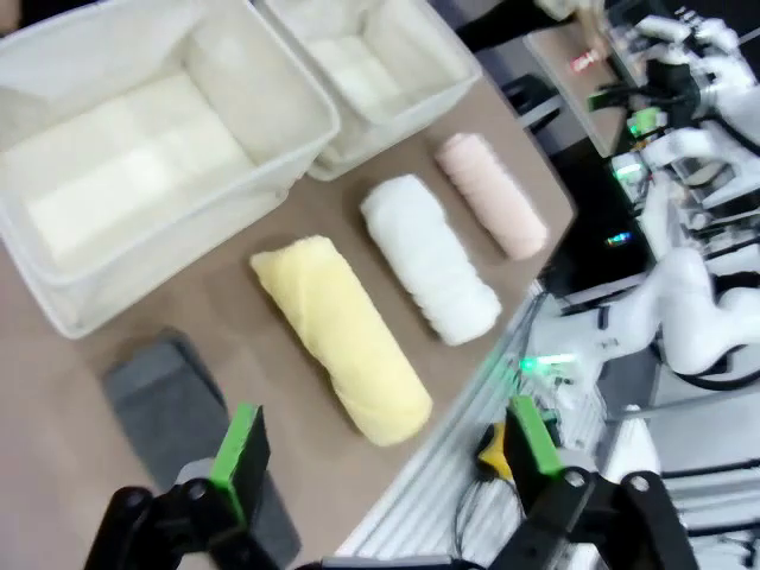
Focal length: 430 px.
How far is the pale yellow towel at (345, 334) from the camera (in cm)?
40.3
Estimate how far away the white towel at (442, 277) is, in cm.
49.5
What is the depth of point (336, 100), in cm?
40.2
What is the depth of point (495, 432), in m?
0.72
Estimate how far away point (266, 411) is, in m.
0.39
